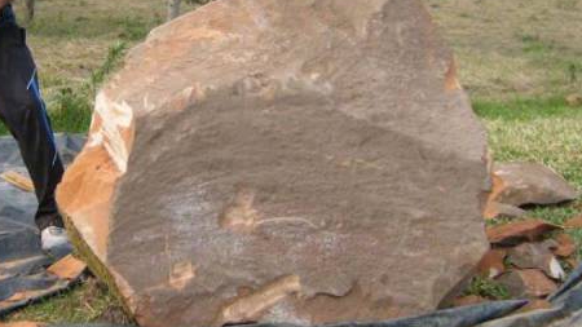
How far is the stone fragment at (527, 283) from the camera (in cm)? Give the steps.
Opposite edges: (498, 281), (557, 283)
Actual size: about 24.5 cm
Size in the image = sqrt((557 - 498)^2 + (283 - 281)^2) = 59 px
Focal length: about 1000 px
Distance from the camera = focal length * actual size / size in the image = 1000 * 24.5 / 59 = 415.3 cm
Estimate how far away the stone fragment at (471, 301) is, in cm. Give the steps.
Opposite edges: (450, 305), (486, 299)
Actual size: about 14.7 cm
Size in the image = sqrt((486 - 450)^2 + (305 - 299)^2) = 36 px
Distance from the camera = focal length * actual size / size in the image = 1000 * 14.7 / 36 = 408.3 cm
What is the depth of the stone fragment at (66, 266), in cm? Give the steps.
Opposite edges: (47, 268), (86, 268)
Actual size: about 16.9 cm
Size in the image = 86 - 47 = 39 px
Distance from the camera = focal length * actual size / size in the image = 1000 * 16.9 / 39 = 433.3 cm
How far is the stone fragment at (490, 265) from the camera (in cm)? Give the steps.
Opposite edges: (490, 248), (490, 278)
Actual size: about 12.9 cm
Size in the image = 278 - 248 = 30 px
Distance from the camera = focal length * actual size / size in the image = 1000 * 12.9 / 30 = 430.0 cm
